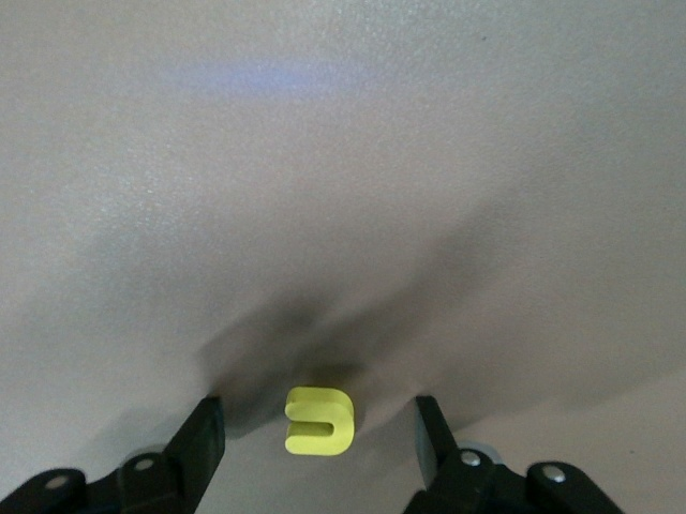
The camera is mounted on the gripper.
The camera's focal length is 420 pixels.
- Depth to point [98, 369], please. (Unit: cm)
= 15
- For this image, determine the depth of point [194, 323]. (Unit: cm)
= 14
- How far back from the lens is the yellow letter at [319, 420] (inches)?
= 6
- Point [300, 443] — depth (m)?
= 0.14
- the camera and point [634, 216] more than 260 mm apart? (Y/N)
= N
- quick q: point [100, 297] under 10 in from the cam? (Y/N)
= Y
